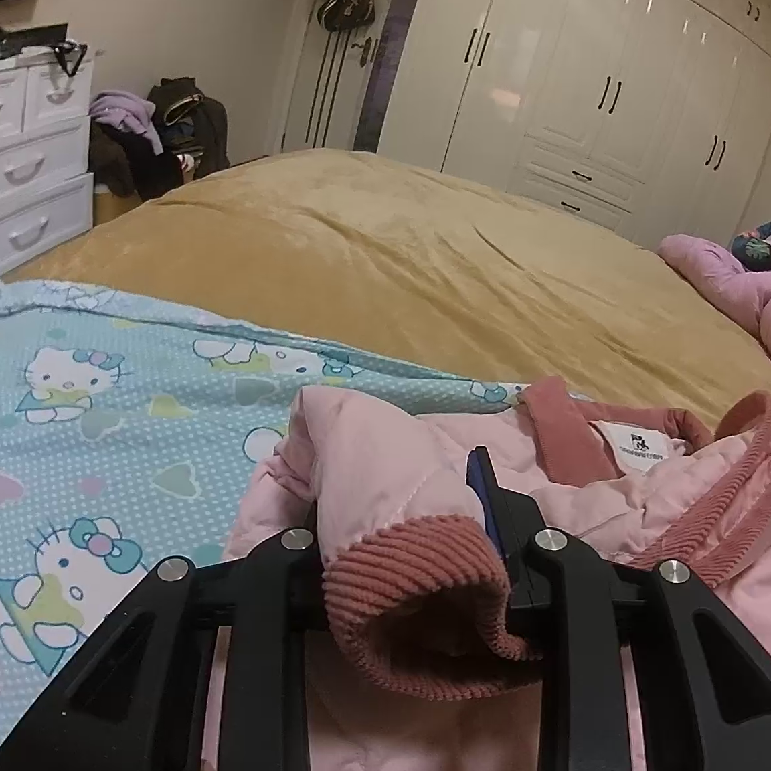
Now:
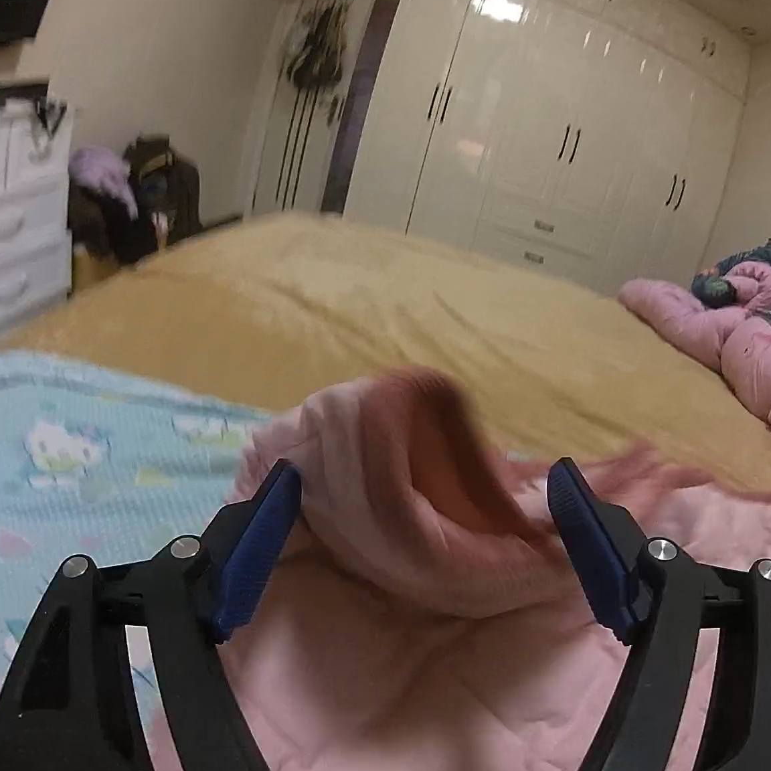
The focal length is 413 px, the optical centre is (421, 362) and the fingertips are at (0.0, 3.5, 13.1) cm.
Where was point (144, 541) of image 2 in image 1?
[155, 482]
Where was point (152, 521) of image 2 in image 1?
[165, 459]
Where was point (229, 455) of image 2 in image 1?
[257, 380]
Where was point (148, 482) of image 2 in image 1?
[163, 413]
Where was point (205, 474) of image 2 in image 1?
[228, 402]
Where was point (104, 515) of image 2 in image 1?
[110, 452]
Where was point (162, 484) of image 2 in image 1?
[179, 414]
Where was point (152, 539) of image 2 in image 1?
[165, 480]
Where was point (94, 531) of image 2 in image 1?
[97, 470]
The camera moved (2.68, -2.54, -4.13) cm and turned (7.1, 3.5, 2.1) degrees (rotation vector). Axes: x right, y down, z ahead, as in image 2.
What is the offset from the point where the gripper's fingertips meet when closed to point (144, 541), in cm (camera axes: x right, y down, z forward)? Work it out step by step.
Match in image 1: (155, 482)
Lens distortion: too large to triangulate
Depth by eye ~ 22.9 cm
Right of the camera ~ -20.0 cm
Down from the camera ~ 13.0 cm
Offset = (right, down, depth) - fingertips = (-20.0, 13.0, 22.9) - (0.0, 3.5, 13.1) = (-20.0, 9.5, 9.8) cm
Between the fingers? no
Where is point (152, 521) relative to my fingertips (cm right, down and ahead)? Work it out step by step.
Match in image 1: (165, 459)
Lens distortion: too large to triangulate
Depth by eye ~ 24.5 cm
Right of the camera ~ -20.2 cm
Down from the camera ~ 12.0 cm
Offset = (right, down, depth) - fingertips = (-20.2, 12.0, 24.5) - (0.0, 3.5, 13.1) = (-20.2, 8.5, 11.4) cm
Between the fingers? no
